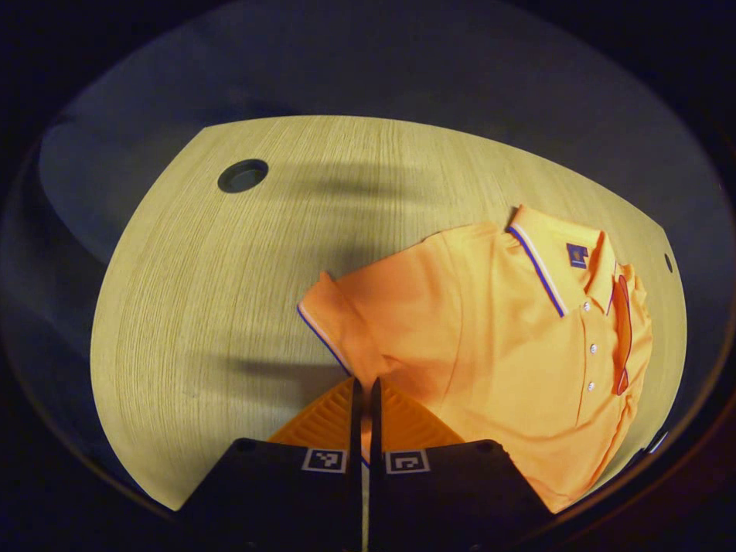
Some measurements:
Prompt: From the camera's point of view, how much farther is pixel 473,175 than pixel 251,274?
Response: 6.4 cm

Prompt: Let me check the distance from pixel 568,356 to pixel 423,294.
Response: 15.4 cm

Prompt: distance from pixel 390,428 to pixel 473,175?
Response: 27.1 cm

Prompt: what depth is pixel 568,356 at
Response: 15.4 cm

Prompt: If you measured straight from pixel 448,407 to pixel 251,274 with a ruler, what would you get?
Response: 17.8 cm

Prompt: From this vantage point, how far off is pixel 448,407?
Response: 13.8 cm

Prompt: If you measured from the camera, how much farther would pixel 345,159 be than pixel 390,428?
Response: 14.2 cm

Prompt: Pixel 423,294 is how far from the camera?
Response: 17.2 cm

